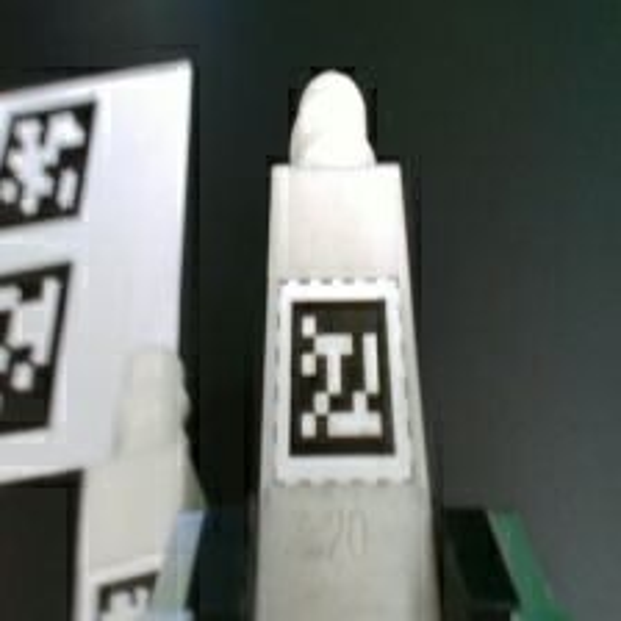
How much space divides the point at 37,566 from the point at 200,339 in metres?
0.075

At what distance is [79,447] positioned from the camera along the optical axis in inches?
6.90

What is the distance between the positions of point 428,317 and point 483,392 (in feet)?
0.092

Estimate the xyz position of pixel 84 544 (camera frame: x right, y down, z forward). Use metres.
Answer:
(-0.069, 0.040, 0.132)

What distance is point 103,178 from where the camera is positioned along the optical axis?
0.224 metres

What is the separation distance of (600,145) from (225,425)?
0.638 ft

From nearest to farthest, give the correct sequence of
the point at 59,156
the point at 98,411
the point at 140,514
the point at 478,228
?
1. the point at 140,514
2. the point at 98,411
3. the point at 478,228
4. the point at 59,156

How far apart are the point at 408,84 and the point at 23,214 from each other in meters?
0.201

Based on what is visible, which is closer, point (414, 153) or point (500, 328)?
point (500, 328)

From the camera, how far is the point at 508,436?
0.556 feet

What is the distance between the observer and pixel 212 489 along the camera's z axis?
168mm

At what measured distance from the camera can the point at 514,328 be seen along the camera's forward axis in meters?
0.185

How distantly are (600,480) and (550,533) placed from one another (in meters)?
0.024

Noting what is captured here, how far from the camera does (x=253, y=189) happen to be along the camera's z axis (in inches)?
8.54

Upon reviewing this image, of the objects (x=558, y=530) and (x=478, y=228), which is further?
(x=478, y=228)

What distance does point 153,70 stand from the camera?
250mm

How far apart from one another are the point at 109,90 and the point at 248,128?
8.2cm

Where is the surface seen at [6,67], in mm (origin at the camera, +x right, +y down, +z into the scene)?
(-181, -79, 257)

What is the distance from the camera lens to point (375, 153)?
8.71 inches

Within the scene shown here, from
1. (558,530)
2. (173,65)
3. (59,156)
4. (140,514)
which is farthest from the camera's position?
(173,65)

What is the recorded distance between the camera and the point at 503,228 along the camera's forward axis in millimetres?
202

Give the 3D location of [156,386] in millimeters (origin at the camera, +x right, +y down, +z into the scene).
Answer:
(-56, 16, 154)

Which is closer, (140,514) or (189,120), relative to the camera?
(140,514)
